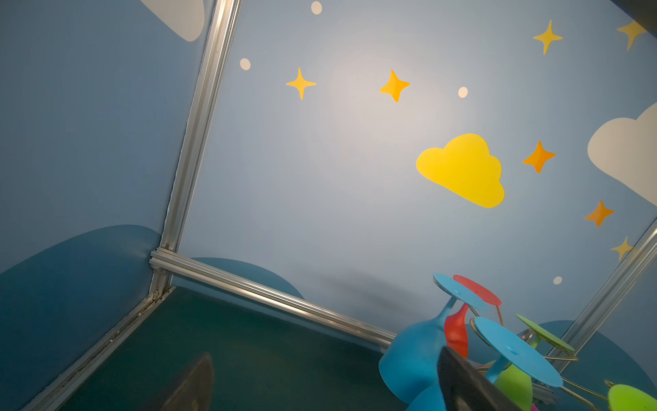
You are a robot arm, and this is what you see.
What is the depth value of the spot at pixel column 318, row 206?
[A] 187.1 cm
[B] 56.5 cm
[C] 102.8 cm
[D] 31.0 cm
B
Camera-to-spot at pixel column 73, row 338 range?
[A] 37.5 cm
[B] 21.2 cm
A
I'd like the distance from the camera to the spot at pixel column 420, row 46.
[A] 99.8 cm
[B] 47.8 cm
B
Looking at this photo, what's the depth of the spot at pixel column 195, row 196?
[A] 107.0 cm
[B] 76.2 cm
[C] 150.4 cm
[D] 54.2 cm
D
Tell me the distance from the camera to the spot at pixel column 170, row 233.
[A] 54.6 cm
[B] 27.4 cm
A
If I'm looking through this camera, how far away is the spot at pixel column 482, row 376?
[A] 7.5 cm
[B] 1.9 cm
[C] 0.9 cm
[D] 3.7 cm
A
